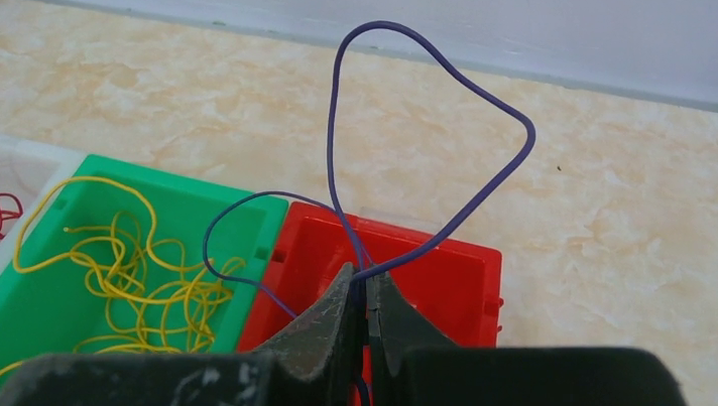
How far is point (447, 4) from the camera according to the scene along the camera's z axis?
0.411 metres

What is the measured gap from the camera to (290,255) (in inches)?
9.00

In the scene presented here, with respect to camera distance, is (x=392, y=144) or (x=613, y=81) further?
(x=613, y=81)

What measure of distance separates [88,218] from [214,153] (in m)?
0.126

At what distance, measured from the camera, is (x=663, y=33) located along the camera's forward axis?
39.4 centimetres

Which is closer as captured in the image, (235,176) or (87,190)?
(87,190)

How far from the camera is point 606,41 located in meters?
0.412

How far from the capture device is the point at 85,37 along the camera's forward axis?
421mm

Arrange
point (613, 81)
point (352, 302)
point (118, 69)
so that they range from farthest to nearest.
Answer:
point (613, 81) > point (118, 69) > point (352, 302)

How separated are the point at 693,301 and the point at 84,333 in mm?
410

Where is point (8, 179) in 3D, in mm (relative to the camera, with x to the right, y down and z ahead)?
(-211, -14, 270)

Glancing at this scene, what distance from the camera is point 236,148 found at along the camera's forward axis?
1.182 ft

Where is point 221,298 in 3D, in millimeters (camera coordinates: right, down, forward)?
(-78, 55, 250)

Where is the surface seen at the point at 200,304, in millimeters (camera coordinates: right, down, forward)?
(-95, 61, 265)

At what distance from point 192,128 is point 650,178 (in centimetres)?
39.4

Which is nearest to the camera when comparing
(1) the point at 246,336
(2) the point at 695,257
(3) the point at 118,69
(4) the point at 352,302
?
(4) the point at 352,302

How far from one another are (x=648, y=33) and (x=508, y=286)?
288 millimetres

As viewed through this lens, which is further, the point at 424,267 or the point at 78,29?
the point at 78,29

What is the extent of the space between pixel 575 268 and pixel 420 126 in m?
0.172

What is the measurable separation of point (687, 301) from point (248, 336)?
309 millimetres

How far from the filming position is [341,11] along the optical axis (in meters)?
0.435

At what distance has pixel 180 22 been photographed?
0.447 meters

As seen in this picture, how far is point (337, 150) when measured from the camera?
14.35 inches
